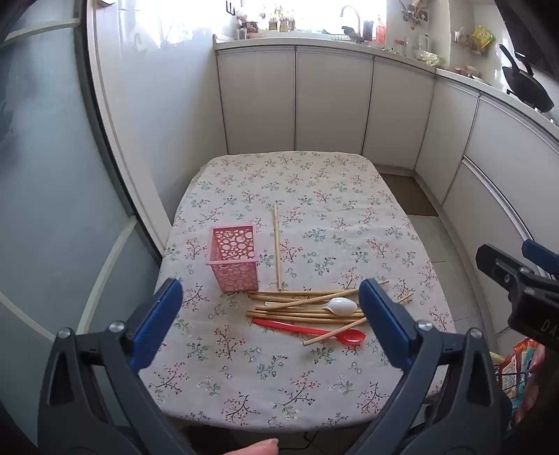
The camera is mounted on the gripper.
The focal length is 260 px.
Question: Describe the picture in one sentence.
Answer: Black and blue robot arms reach toward a cloth-covered table holding a basket, wooden sticks and spoons in a kitchen.

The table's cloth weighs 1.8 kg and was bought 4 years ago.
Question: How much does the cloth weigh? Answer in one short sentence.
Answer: The cloth weighs 1.8 kg.

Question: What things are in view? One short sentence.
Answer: A table with a floral cloth, a basket, wooden sticks, spoons, cabinets, a tap and a black pan are in view.

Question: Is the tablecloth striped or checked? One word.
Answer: Floral

Question: Roughly how far is the white plastic spoon near column 341, row 306 from the surface at column 236, row 107 in the actual scene? Roughly is fine.
Answer: 107 cm

Question: Tell me which of the red plastic spoon near column 314, row 330 and the point near column 314, row 403 sits nearer to the lens.
Answer: the point near column 314, row 403

